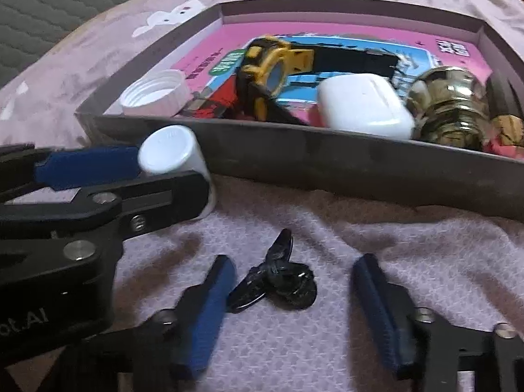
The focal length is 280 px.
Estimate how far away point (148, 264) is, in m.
0.115
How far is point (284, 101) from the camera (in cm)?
17.0
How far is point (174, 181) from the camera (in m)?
0.093
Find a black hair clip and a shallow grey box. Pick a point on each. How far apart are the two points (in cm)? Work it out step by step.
Black hair clip: at (291, 282), depth ≈ 10.4 cm
Shallow grey box: at (406, 172), depth ≈ 10.7 cm
Offset in the image plane ≈ 6.2 cm
Depth offset = 10.7 - 10.4 = 0.3 cm
Distance = √(offset in the image plane² + depth offset²) = √(6.2² + 0.3²) = 6.2 cm
